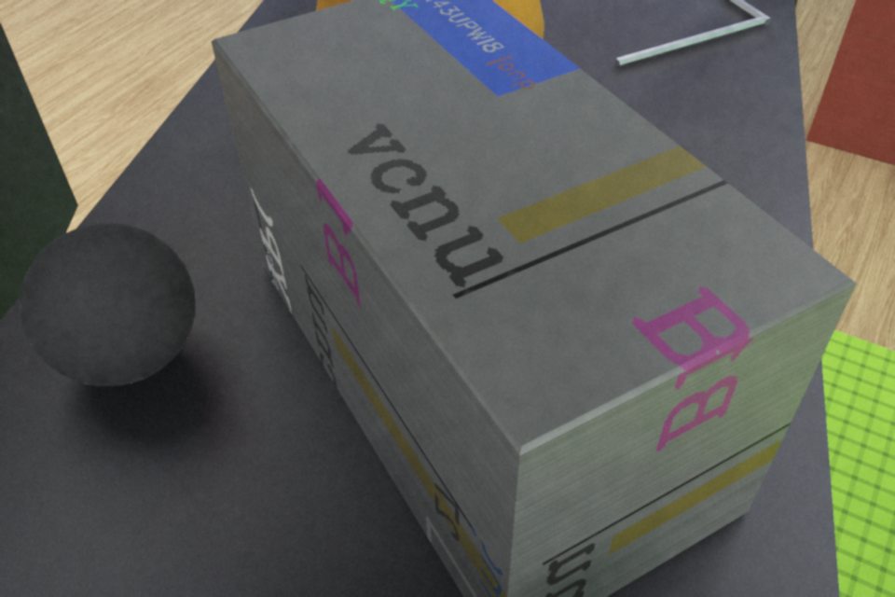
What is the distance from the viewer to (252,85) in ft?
0.580

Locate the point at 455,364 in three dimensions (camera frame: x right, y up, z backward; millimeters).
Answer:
(1, -10, -125)

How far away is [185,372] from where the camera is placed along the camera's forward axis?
0.218 metres

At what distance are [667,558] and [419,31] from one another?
127 millimetres

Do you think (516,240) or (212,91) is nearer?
(516,240)

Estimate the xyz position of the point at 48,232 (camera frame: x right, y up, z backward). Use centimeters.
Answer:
(-24.2, 4.0, -51.4)

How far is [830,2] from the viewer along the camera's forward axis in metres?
2.334

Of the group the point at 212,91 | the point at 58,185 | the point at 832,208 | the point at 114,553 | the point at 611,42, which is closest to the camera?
the point at 114,553

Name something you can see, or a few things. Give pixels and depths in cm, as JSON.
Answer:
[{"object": "box", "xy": [521, 289], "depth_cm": 13.5}, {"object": "ball", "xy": [107, 304], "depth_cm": 18.9}]

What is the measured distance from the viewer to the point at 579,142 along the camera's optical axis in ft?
0.530

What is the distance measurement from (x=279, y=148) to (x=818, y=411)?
0.142 meters

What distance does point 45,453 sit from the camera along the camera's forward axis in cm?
20.1

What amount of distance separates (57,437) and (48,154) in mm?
366

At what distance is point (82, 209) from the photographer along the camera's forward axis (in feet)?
5.786

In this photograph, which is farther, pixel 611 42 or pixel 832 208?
pixel 832 208

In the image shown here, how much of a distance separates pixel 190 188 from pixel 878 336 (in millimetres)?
1491

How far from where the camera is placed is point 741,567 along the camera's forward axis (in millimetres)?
179

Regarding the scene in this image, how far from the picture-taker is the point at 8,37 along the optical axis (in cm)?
225.9
